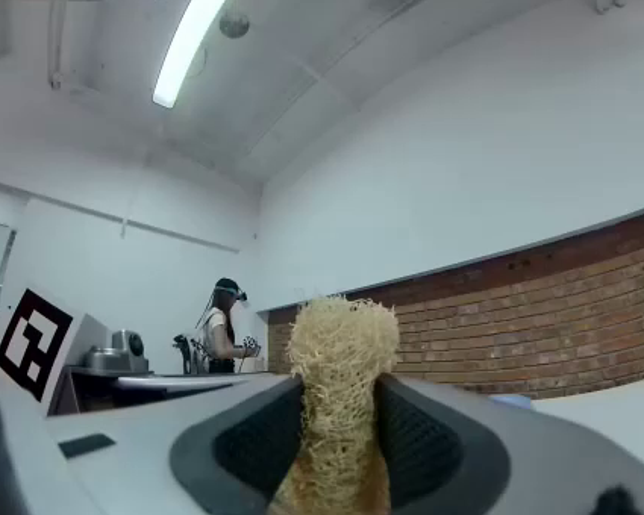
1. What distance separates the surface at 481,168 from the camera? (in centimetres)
103.4 centimetres
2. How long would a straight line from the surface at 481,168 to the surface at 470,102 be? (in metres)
0.532 metres
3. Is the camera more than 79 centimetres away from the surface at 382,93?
yep
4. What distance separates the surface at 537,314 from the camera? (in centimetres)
80.3 centimetres
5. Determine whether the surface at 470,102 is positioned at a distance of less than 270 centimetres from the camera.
yep
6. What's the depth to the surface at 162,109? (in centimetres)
192.3 centimetres
